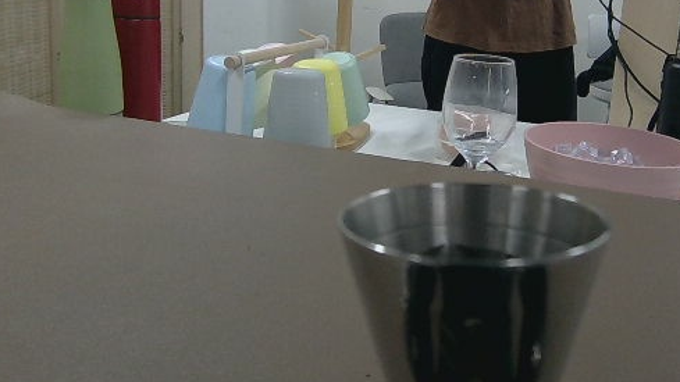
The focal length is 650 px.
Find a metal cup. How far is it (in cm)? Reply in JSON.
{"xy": [473, 272], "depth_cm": 12.6}
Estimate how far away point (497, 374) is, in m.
0.133
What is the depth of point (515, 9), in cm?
151.8
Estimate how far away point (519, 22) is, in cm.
152.3
